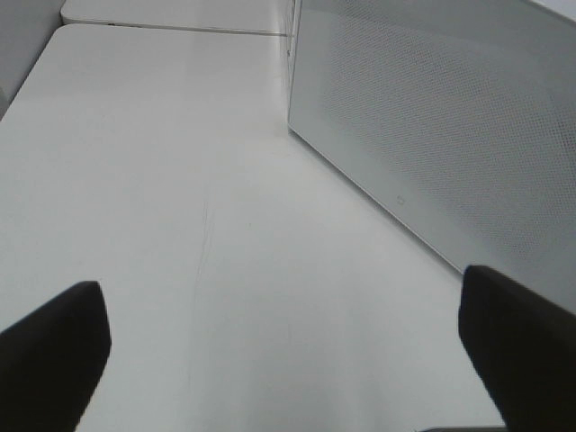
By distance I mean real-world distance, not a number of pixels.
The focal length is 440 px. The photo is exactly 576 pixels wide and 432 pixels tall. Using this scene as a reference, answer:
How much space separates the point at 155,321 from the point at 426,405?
9.09 inches

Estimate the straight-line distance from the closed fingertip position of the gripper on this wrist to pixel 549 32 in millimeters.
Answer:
255

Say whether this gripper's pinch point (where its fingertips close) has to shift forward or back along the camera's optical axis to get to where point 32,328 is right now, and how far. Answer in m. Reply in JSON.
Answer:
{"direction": "back", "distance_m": 0.029}

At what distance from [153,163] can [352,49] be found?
0.253m

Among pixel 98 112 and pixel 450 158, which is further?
pixel 98 112

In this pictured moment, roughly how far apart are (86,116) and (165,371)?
1.125ft

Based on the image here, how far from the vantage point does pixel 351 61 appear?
0.416 m

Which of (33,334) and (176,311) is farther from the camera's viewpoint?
(176,311)

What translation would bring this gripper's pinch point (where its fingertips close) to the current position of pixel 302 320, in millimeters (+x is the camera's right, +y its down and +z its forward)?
(15, 78, 271)

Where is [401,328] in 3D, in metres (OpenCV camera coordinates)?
(0.102, 0.116, 0.394)

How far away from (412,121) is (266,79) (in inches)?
11.71

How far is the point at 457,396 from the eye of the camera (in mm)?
359

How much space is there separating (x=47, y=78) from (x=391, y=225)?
484 mm

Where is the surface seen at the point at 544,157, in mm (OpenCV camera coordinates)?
(178, -27, 309)

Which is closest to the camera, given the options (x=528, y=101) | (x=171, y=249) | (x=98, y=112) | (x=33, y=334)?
(x=33, y=334)

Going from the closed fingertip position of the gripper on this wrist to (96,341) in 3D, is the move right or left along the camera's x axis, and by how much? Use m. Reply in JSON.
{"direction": "left", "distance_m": 0.048}

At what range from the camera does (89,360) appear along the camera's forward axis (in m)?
0.110

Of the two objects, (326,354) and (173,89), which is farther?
(173,89)

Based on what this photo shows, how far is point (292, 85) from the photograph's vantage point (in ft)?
1.659

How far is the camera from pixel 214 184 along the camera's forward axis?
49.2cm

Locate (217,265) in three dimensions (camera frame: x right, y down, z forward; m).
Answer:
(-0.065, 0.066, 0.422)

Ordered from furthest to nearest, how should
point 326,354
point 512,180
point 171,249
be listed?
point 171,249 > point 326,354 > point 512,180

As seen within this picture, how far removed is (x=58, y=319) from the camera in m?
0.097

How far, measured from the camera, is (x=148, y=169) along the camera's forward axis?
0.500 m

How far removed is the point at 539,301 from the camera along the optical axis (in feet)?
0.321

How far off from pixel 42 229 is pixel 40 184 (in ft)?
0.208

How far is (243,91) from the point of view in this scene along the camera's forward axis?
0.610 meters
